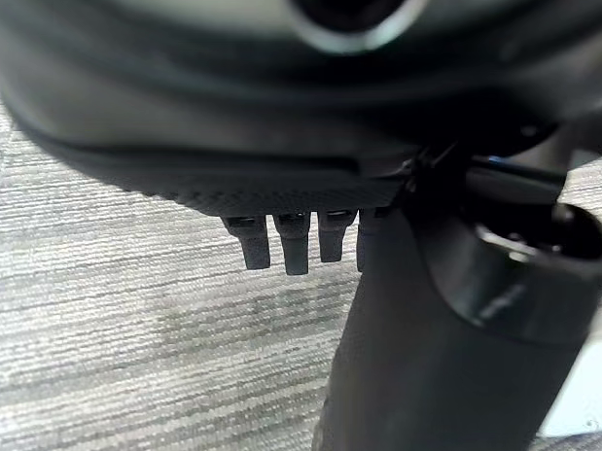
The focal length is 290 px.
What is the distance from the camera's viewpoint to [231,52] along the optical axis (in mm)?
47

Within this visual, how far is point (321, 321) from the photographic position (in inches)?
7.53

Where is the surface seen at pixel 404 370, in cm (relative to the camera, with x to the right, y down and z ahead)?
(2.3, 3.3, 6.5)

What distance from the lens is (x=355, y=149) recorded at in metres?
0.061

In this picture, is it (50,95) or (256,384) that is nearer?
(50,95)

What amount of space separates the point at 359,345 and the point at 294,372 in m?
0.116

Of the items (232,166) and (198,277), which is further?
(198,277)

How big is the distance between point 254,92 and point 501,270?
5.3 centimetres

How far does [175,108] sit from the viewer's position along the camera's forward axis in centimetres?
5.4

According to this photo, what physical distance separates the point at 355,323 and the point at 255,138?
2.25 inches

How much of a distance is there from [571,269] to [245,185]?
0.066 metres

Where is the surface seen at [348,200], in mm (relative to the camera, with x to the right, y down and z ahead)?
(13, -7, 79)

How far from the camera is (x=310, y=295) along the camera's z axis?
198 millimetres

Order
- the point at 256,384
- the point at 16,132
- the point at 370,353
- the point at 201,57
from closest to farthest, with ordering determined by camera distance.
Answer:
1. the point at 201,57
2. the point at 370,353
3. the point at 256,384
4. the point at 16,132

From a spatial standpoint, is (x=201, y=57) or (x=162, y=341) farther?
(x=162, y=341)

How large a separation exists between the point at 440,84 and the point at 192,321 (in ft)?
0.606

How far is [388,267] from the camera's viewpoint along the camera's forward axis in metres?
0.070

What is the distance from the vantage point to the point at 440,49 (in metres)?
0.046

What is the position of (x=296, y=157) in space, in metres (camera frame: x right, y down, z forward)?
(-0.001, -0.014, 0.063)

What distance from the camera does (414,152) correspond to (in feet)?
0.202

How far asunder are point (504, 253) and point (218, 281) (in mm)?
178

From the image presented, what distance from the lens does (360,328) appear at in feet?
0.261

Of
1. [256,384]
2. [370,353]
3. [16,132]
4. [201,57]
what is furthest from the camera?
[16,132]
